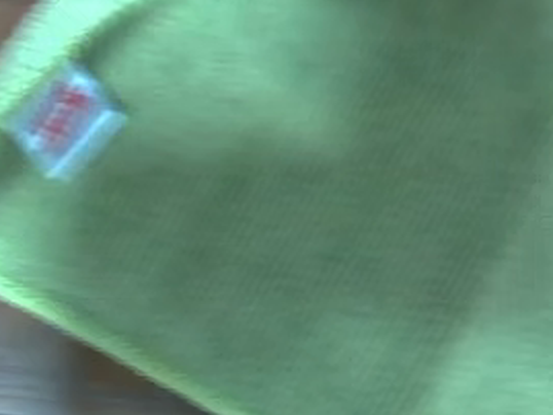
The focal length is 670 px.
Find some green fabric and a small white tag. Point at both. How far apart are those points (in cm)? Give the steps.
Green fabric: at (459, 227), depth ~ 15.6 cm
Small white tag: at (66, 122), depth ~ 15.5 cm
Gap across the image ~ 9.5 cm
Depth gap = 15.6 - 15.5 = 0.1 cm
Total distance = sqrt(gap across the image**2 + depth gap**2) = sqrt(9.5**2 + 0.1**2) = 9.5 cm
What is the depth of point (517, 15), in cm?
15.8
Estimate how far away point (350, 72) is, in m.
0.157
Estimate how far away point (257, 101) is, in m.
0.156
